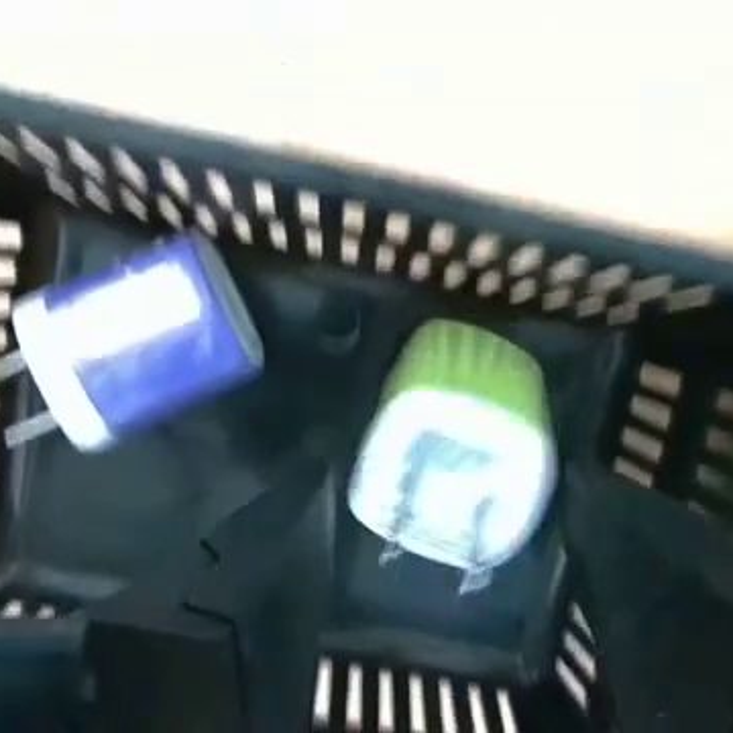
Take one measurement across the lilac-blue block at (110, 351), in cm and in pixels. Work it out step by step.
Real span ≈ 3.9 cm
Edges: (38, 386), (234, 291)
Apparent span = √((234 − 38)² + (386 − 291)²) = 218 px
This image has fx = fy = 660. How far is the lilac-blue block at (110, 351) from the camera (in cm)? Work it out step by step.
Depth = focal length × real span ÷ apparent span = 660 × 3.9 ÷ 218 = 11.8 cm
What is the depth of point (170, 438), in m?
0.147
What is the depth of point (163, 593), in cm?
6.3
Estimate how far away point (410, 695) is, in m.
0.149
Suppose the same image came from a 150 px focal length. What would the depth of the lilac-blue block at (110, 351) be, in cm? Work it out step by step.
Depth = focal length × real span ÷ apparent span = 150 × 3.9 ÷ 218 = 2.7 cm
